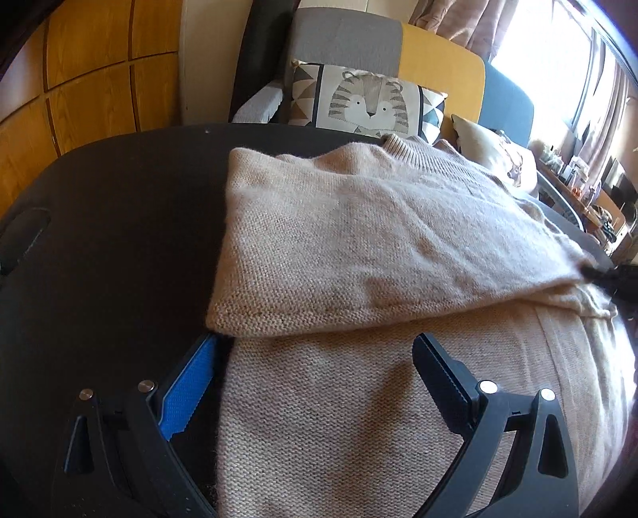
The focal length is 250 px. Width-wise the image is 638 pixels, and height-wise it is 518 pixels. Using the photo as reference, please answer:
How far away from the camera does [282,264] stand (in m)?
0.12

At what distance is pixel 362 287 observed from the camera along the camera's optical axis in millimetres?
122

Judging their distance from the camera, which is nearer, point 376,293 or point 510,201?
point 376,293

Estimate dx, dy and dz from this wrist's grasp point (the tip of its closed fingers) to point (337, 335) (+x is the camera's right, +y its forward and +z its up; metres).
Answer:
(0.011, -0.016, 0.001)

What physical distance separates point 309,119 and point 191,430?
723 millimetres

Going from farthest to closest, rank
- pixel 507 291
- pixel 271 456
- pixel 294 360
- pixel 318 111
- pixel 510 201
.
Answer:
pixel 318 111 → pixel 510 201 → pixel 507 291 → pixel 294 360 → pixel 271 456

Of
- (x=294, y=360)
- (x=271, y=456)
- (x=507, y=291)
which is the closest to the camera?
(x=271, y=456)

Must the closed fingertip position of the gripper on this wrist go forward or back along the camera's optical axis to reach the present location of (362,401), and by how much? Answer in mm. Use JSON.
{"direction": "back", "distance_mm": 35}

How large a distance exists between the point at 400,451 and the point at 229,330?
0.10m

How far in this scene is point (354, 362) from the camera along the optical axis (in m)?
0.11

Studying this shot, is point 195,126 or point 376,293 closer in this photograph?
point 376,293

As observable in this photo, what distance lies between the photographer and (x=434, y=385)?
0.08 metres

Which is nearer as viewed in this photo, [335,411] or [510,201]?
[335,411]

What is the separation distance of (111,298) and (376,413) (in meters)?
0.16

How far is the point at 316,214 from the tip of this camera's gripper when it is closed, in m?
0.07

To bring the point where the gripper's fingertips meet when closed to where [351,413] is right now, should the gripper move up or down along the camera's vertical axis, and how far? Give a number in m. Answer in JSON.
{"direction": "down", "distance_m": 0.029}

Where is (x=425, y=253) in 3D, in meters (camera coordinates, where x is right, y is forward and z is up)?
(0.070, 0.144, 0.008)

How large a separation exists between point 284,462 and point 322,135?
33.9cm

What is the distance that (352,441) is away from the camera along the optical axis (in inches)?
3.29

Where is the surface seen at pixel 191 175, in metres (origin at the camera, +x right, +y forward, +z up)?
(-0.118, 0.202, 0.087)

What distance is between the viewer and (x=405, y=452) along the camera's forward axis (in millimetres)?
80

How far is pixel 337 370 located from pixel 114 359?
119 mm

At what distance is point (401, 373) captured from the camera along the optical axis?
10.6 cm

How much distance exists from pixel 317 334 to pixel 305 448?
0.178 ft

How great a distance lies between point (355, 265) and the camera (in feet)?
0.43

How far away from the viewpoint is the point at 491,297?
12.8 centimetres

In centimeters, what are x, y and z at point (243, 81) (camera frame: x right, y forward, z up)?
(-25.5, 66.6, 66.4)
